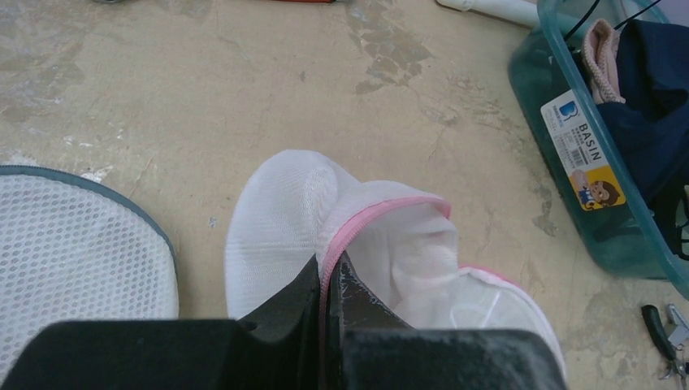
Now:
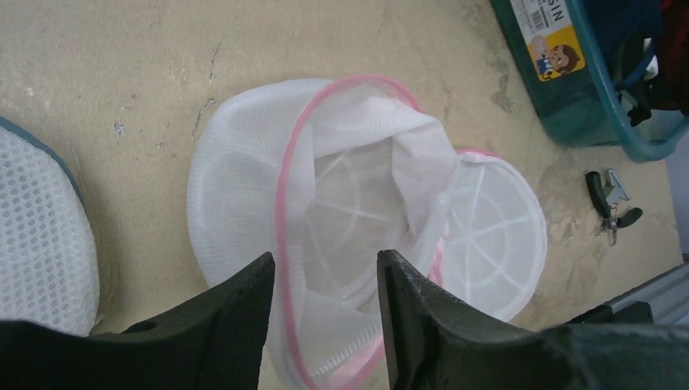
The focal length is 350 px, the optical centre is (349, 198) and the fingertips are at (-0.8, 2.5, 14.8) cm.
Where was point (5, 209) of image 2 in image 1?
[127, 278]
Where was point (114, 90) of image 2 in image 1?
[216, 193]
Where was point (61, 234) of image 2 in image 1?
[157, 303]
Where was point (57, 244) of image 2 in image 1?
[153, 311]
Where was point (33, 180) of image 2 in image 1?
[150, 258]
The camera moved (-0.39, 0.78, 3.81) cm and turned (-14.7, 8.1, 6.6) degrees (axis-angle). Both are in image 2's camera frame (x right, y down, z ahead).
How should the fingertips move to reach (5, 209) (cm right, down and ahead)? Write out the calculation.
Match in image 1: (127, 278)
Lens distortion: small
Corrected for the turn = (127, 278) rotated by (14.7, -8.1, -6.6) degrees = (67, 220)
Shift in x = 67 − 5 = 62 px
Pixels from centre = 67 − 349 = -282 px
Depth = (focal length × move right − pixels from centre × move ahead) / shift = (350 × (-0.39) − (-282) × 3.81) / 62 = (-136.5 − (-1074.42)) / 62 = 937.92 / 62 = 15.1 cm
Right of the camera ≈ -15.0 cm
Down from the camera ≈ 0.5 cm
From the fingertips = (right, down, depth) − fingertips = (-15.0, 0.5, 15.1) − (-0.8, 2.5, 14.8) = (-14.2, -2.0, 0.3) cm
Is that point where the fingertips would close? no
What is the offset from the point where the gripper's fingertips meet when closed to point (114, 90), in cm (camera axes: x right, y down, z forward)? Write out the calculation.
Match in image 1: (216, 193)
Lens distortion: small
Corrected for the turn = (216, 193) rotated by (14.7, -8.1, -6.6) degrees = (145, 118)
Shift in x = 145 − 114 = 31 px
Pixels from centre = 145 − 349 = -204 px
Depth = (focal length × move right − pixels from centre × move ahead) / shift = (350 × (-0.39) − (-204) × 3.81) / 31 = (-136.5 − (-777.24)) / 31 = 640.74 / 31 = 20.7 cm
Right of the camera ≈ -14.1 cm
Down from the camera ≈ -6.5 cm
From the fingertips = (right, down, depth) − fingertips = (-14.1, -6.5, 20.7) − (-0.8, 2.5, 14.8) = (-13.3, -9.0, 5.9) cm
Is that point where the fingertips would close? no
